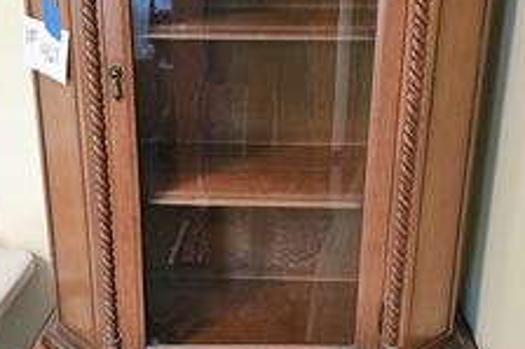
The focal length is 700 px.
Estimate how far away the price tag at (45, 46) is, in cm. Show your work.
Edges: (26, 16), (64, 84)
Physical size ~ 11.7 cm
Size in the image = sqrt((64 - 26)**2 + (84 - 16)**2) = 78 px
Distance = focal length * physical size / size in the image = 700 * 11.7 / 78 = 105.0 cm
